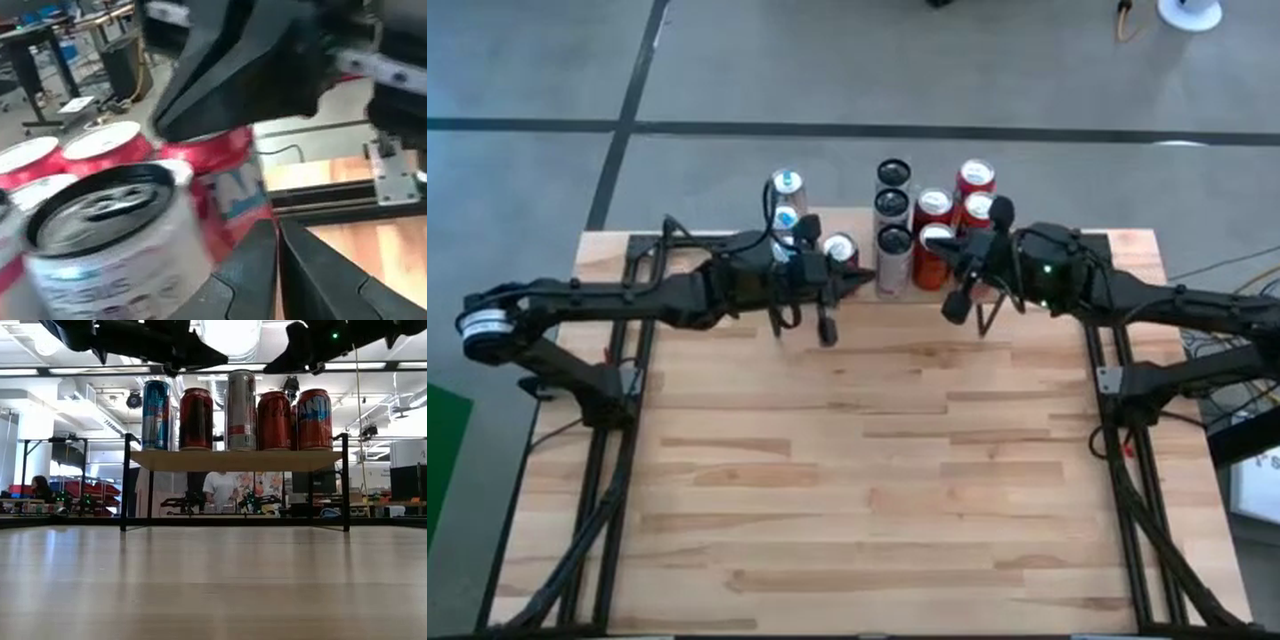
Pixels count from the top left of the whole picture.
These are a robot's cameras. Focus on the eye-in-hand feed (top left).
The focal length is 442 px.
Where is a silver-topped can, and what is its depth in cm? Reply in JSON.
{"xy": [117, 254], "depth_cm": 13.0}
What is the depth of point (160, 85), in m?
4.496
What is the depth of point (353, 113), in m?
2.918
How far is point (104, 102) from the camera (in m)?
4.261
